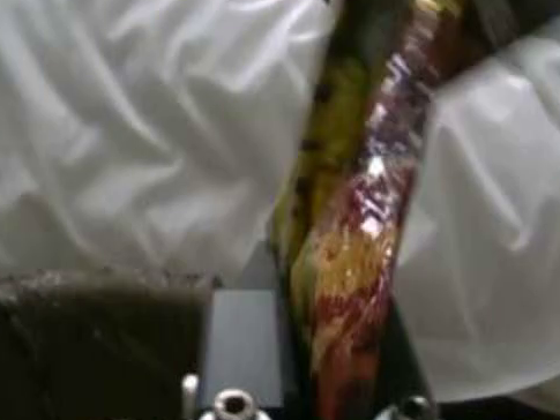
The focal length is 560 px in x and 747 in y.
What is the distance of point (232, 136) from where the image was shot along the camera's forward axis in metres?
0.425

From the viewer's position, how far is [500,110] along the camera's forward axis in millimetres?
455

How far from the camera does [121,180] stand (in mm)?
412

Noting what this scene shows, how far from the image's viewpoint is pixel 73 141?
0.408 meters

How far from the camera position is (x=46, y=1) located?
1.360 ft

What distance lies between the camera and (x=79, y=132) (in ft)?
1.342

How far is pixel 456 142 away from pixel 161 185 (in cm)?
22.6

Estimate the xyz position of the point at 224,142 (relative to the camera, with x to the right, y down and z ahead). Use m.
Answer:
(-0.043, -0.038, 0.425)

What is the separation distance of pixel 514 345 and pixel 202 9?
0.311 metres

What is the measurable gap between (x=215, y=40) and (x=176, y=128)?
0.059 m

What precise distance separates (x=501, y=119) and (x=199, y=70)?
0.236 meters

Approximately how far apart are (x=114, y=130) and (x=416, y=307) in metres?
0.251

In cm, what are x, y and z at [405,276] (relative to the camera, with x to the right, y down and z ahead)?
(9.5, 3.9, 43.3)

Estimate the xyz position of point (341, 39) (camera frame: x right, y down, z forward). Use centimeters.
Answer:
(1.3, -2.8, 13.0)

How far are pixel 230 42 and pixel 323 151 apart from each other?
0.320m

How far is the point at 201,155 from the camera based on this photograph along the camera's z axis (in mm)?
423

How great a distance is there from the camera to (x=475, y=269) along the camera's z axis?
0.438 m

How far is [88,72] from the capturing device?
415mm
